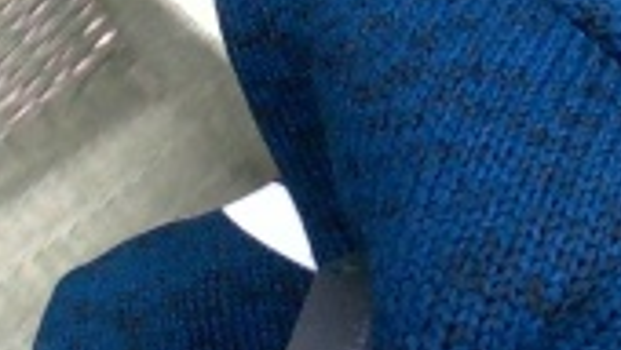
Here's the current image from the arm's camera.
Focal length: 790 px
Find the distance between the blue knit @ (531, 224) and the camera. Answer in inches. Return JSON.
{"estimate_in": 3.0}
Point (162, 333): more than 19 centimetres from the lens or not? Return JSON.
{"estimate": false}
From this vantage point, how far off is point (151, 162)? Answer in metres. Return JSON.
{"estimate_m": 0.385}
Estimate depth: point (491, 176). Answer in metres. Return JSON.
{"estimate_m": 0.080}
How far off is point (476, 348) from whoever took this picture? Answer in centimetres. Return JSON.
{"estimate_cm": 7.2}
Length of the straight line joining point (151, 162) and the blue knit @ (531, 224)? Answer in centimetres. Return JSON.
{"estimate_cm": 32.3}
